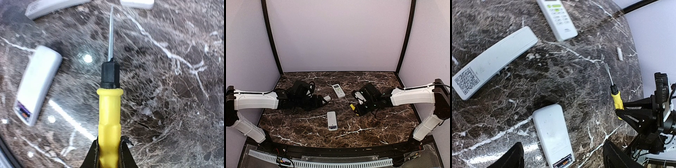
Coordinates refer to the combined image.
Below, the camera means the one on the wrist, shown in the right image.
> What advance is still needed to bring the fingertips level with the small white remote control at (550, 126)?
About 8.2 cm
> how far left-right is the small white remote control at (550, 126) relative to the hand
2.0 cm left
